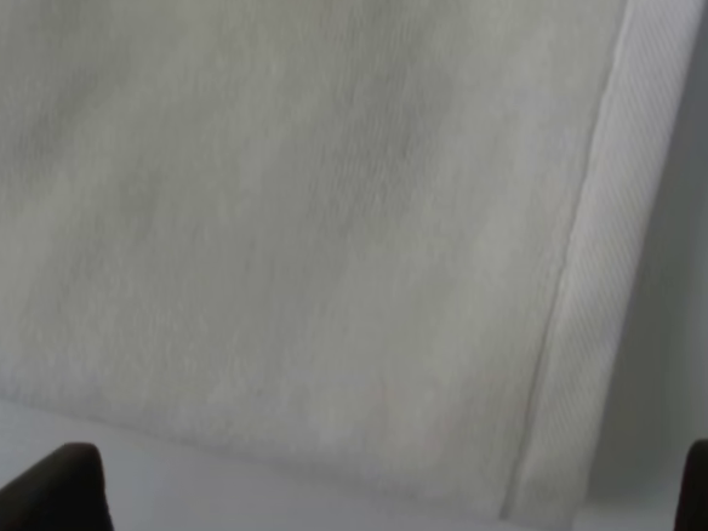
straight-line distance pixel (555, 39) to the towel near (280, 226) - 9.1cm
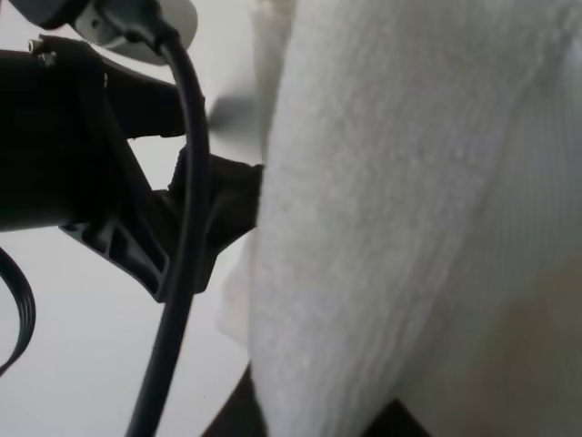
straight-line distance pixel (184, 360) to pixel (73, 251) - 13.6cm
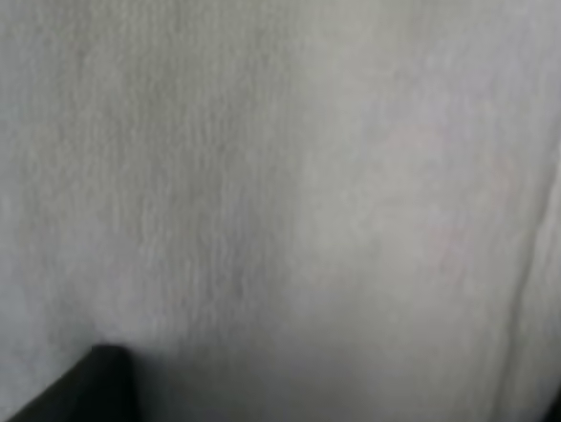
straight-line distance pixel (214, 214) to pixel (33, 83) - 3.8cm
